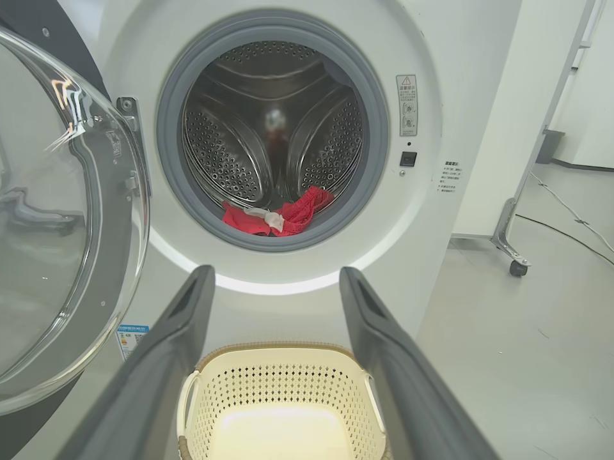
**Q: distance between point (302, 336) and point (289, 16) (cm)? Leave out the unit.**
52.8

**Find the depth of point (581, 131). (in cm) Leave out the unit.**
268.8

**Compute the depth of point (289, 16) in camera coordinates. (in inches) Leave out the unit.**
15.4

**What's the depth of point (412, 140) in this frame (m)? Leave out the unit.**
0.469

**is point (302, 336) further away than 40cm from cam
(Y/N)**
Y.

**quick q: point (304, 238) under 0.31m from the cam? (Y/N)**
N.

